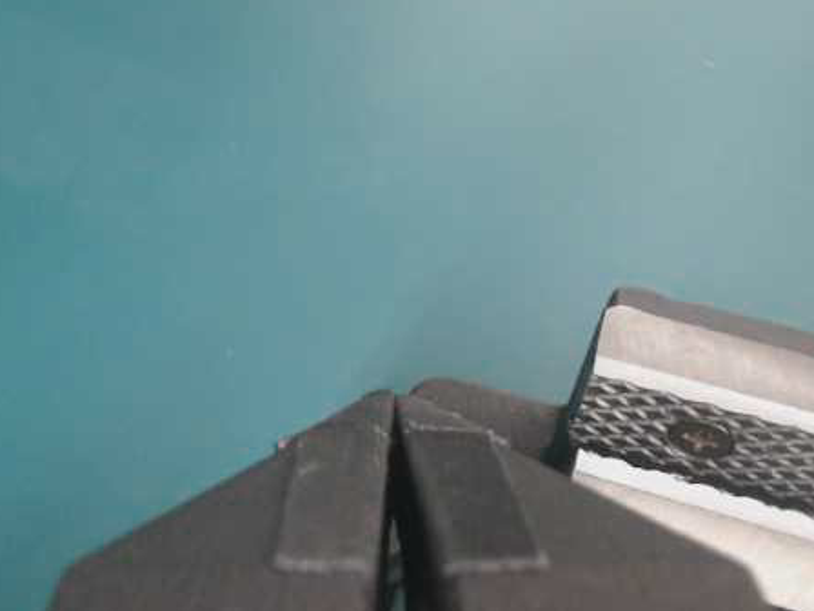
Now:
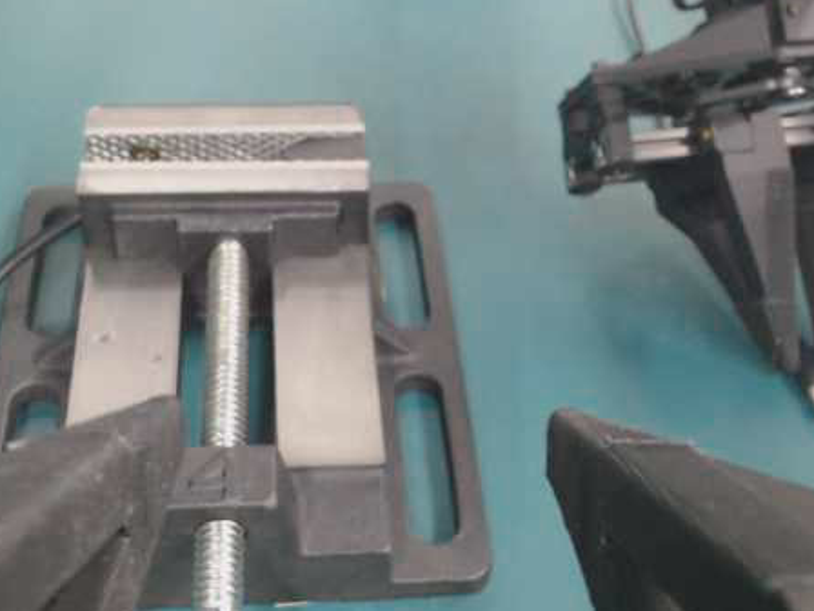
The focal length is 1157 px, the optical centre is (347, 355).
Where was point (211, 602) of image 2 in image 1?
out of view
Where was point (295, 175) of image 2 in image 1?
out of view
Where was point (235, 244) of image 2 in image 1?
out of view
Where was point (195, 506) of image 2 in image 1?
out of view
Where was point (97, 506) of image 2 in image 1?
on the gripper
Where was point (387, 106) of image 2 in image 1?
out of view
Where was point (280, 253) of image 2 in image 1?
out of view
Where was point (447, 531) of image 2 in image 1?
out of view
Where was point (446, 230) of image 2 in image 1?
out of view
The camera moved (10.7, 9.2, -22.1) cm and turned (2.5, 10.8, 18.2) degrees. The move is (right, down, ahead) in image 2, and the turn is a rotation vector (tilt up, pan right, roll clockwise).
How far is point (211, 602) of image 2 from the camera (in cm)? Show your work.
Match in image 1: out of view, so can't triangulate
Estimated depth: about 29.9 cm
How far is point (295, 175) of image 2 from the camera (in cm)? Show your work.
Match in image 1: out of view, so can't triangulate
Estimated depth: about 40.4 cm
